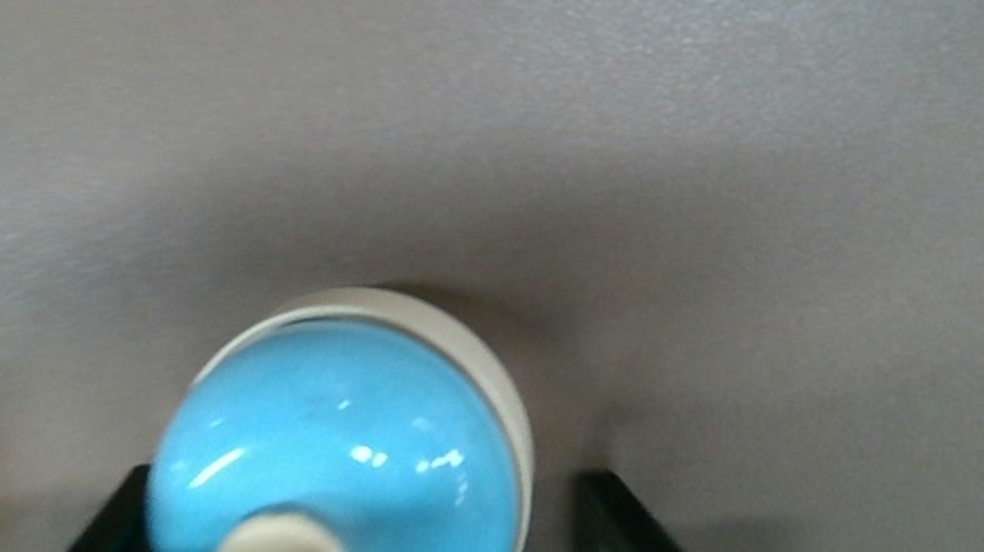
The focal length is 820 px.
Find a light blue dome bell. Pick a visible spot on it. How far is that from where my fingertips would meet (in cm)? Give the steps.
Where the fingertips would meet: pixel (380, 487), depth: about 16.4 cm
Light blue dome bell: pixel (342, 472), depth: about 11.4 cm
Forward = object depth - fingertip depth = 11.4 - 16.4 = -5.0 cm
Right of the fingertips: about -0.2 cm
Down from the fingertips: about -2.0 cm
Distance = sqrt(forward^2 + right^2 + down^2) = sqrt((-5.0)^2 + (-0.2)^2 + (-2.0)^2) = 5.4 cm
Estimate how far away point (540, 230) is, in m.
0.14
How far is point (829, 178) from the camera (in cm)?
13.2
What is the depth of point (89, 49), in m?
0.15
